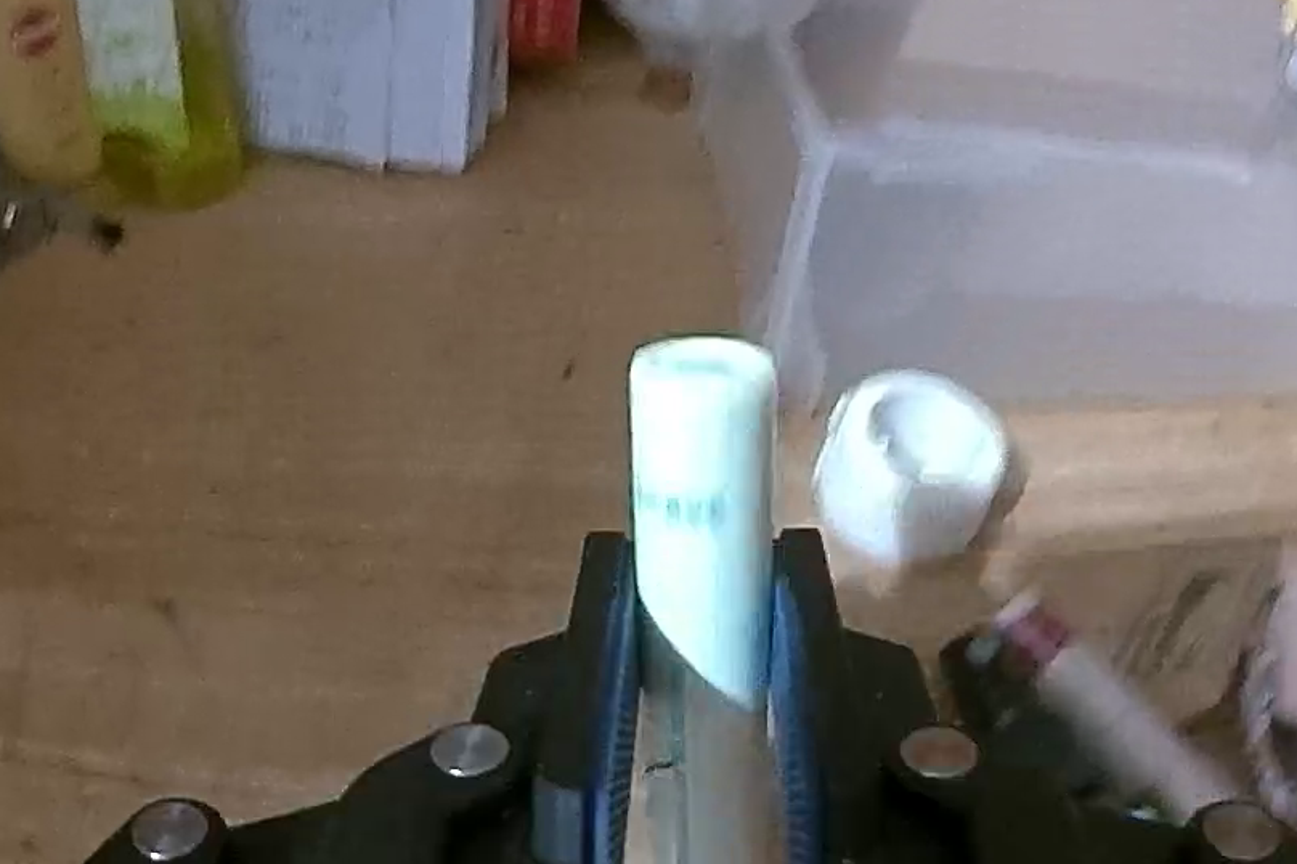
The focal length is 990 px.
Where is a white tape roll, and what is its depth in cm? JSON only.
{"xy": [882, 490], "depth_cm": 20.0}
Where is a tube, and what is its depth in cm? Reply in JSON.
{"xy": [703, 402], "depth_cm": 9.8}
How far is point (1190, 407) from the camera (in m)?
0.264
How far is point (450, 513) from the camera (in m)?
0.207
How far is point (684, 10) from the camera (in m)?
0.345
